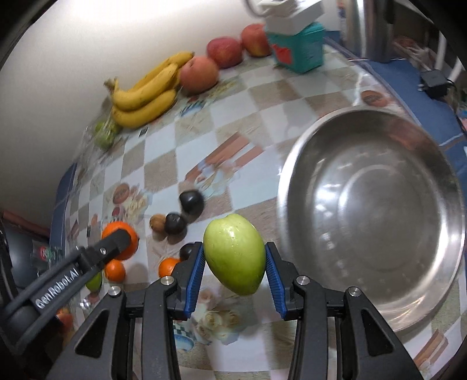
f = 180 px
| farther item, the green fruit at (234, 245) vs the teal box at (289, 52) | the teal box |
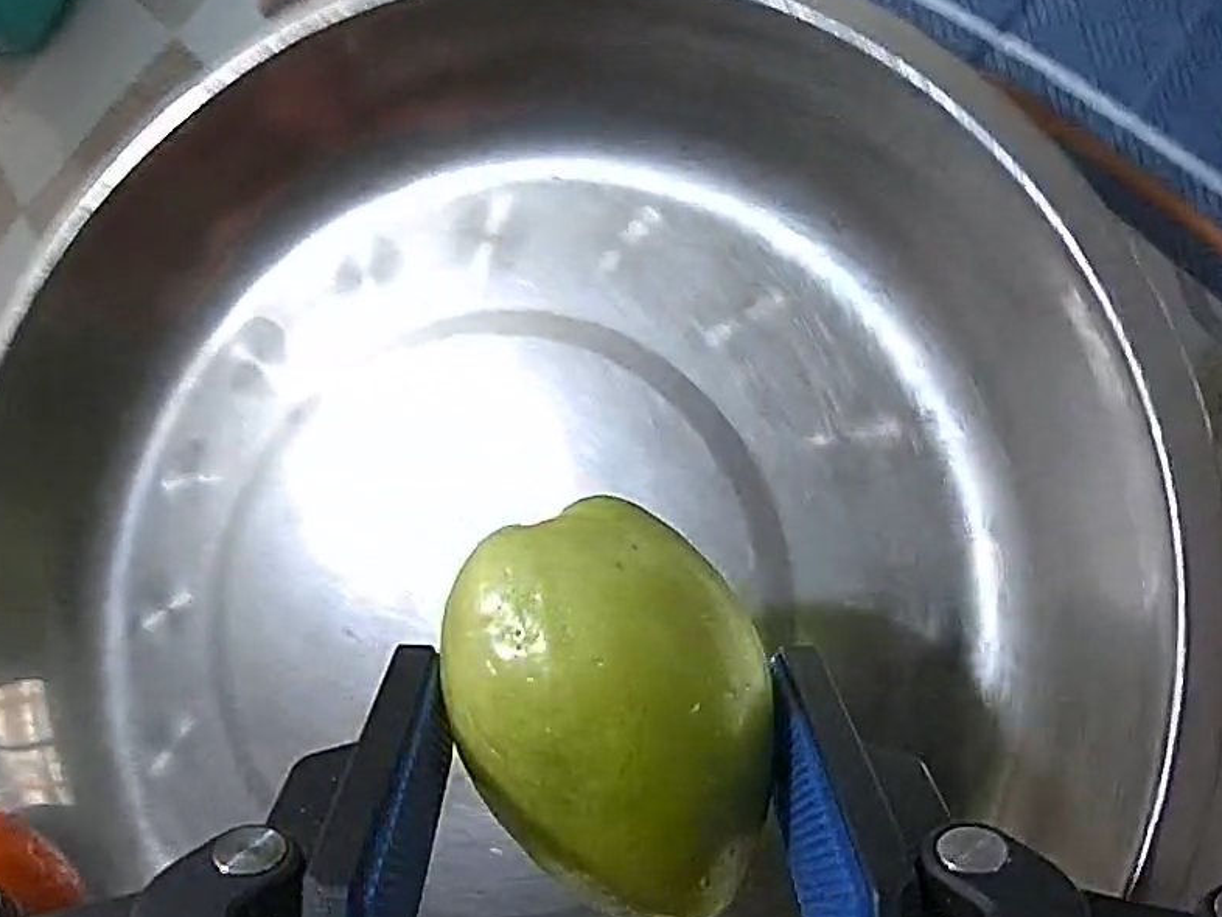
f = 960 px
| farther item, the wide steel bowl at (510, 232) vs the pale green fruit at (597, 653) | the wide steel bowl |
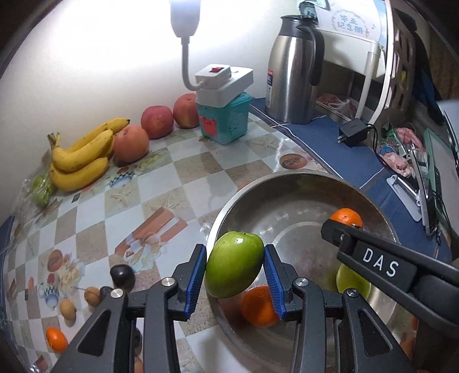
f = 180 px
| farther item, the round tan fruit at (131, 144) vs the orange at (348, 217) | the round tan fruit |
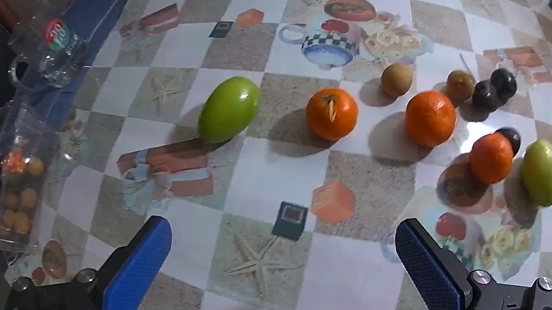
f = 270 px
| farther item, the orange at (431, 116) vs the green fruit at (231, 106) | the green fruit |
